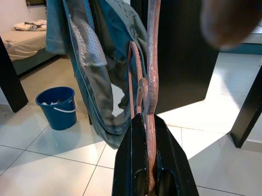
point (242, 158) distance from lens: 1.020m
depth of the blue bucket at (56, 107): 1.131m
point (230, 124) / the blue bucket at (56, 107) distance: 1.283m
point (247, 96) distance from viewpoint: 1.036m
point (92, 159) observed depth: 1.058m
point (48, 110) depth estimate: 1.139m
